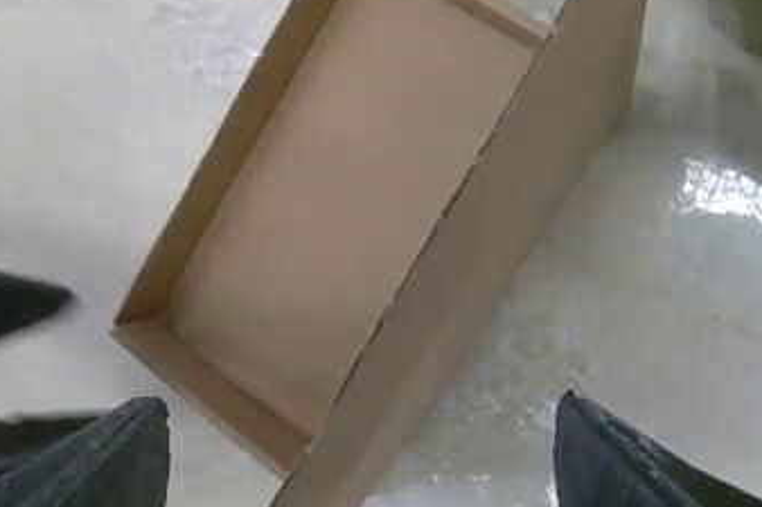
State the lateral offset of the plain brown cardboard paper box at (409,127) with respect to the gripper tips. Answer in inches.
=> Right: 0.8 inches
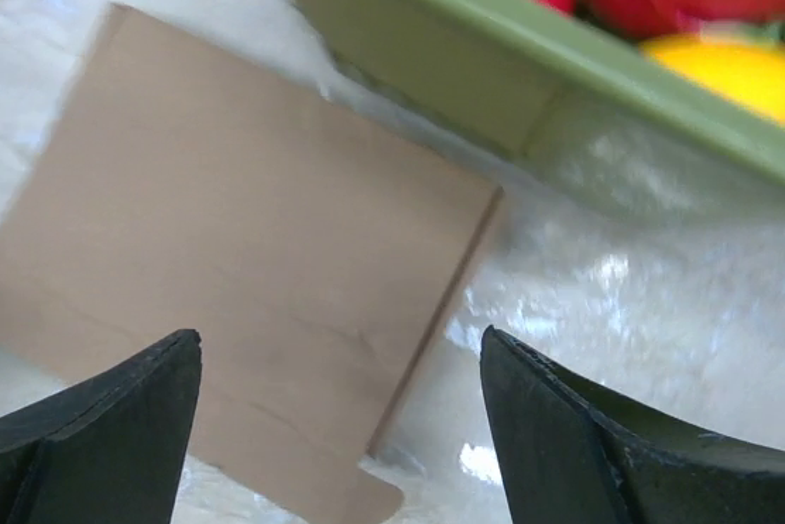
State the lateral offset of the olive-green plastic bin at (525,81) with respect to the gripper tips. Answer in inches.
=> Right: 1.7 inches
